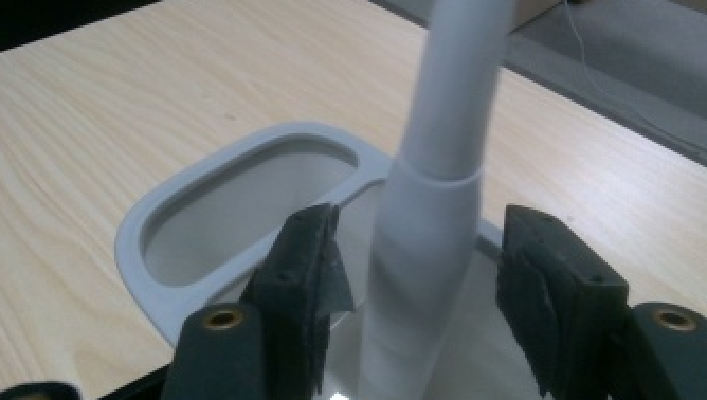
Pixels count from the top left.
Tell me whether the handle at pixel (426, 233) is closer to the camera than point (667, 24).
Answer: yes
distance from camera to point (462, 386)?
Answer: 161 millimeters
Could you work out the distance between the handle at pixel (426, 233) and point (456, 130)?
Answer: 23 millimeters
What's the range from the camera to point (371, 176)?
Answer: 137 millimeters
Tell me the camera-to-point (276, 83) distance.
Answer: 364 millimeters
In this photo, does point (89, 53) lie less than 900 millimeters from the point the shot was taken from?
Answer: yes
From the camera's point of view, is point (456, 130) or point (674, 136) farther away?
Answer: point (674, 136)
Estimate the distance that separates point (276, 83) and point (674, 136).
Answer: 1628 millimeters
